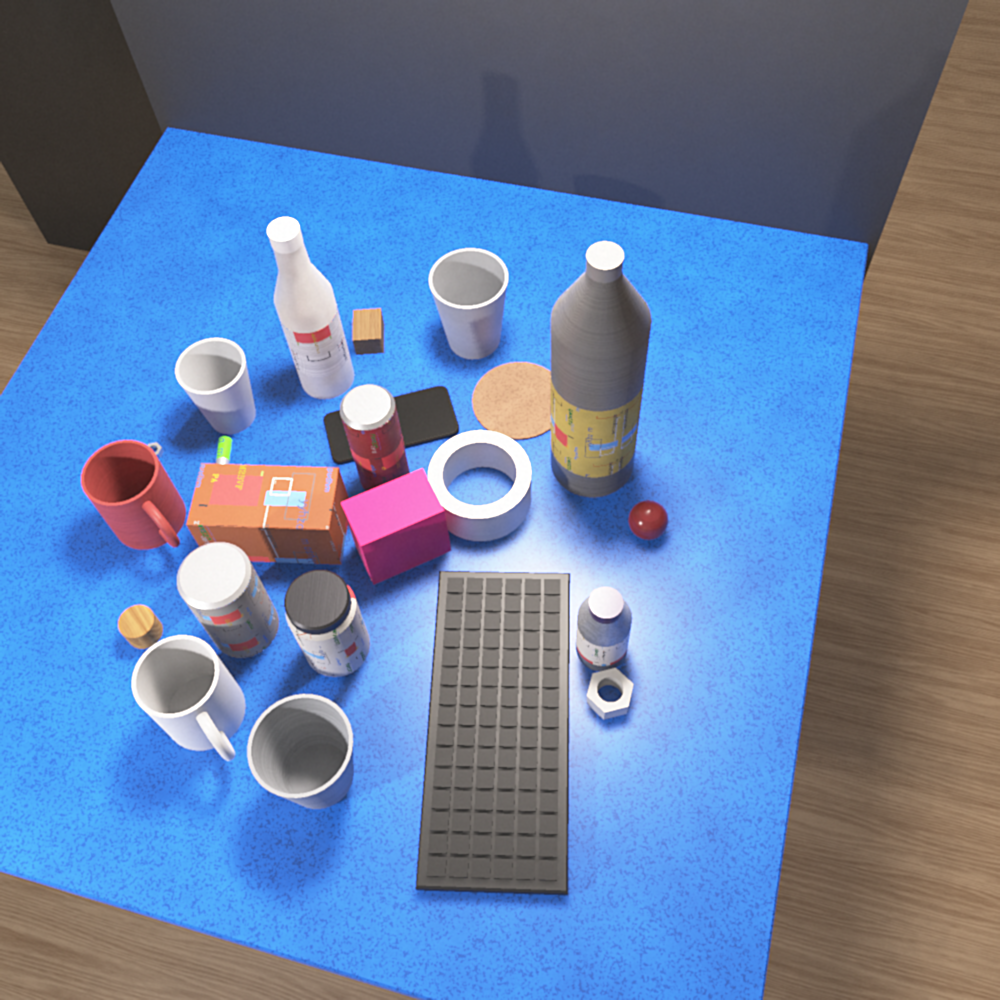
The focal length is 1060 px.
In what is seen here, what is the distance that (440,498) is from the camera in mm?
1051

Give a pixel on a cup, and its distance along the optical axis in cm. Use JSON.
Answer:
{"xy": [303, 751], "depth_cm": 97.2}

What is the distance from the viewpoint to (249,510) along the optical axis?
102.2cm

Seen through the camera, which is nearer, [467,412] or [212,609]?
[212,609]

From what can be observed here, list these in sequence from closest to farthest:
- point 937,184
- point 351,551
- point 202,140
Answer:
point 351,551
point 202,140
point 937,184

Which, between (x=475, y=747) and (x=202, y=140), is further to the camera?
(x=202, y=140)

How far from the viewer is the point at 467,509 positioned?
41.08 inches

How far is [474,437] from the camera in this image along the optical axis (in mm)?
1086

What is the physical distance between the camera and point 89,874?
0.93m

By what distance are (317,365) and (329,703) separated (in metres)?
0.39

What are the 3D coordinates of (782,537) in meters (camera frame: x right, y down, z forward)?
(0.285, 0.038, 1.067)

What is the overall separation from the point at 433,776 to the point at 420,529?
0.23m

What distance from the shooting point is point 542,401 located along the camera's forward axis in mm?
1159

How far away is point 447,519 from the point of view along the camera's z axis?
1.06 metres

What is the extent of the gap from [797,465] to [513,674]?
0.38m

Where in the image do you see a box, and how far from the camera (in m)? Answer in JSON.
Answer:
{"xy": [271, 511], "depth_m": 1.021}

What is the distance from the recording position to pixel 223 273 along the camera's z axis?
4.196 feet

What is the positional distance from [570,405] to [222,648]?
403 mm

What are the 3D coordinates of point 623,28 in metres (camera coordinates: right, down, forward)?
(0.129, -0.492, 1.105)
